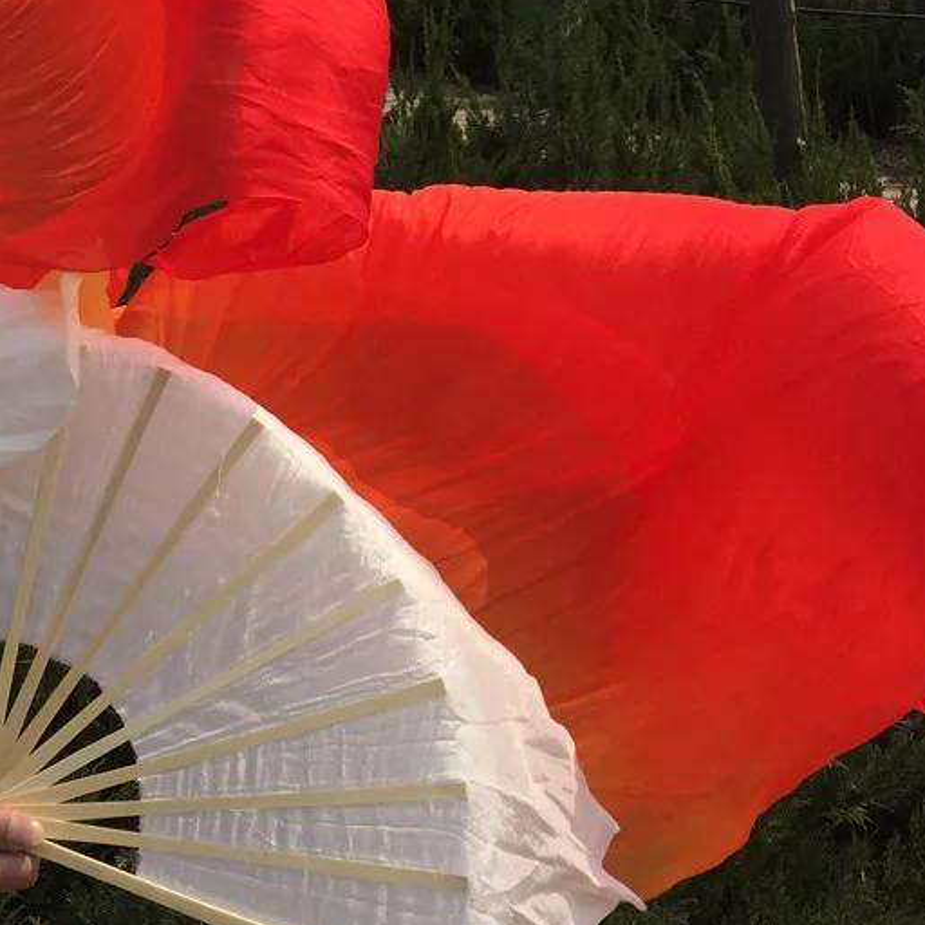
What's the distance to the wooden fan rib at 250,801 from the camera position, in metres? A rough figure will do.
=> 1.6
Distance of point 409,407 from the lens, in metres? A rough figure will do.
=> 1.9
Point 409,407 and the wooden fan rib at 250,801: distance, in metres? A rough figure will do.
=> 0.4
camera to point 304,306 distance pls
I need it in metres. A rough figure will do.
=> 1.9
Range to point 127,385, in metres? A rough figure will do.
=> 1.6
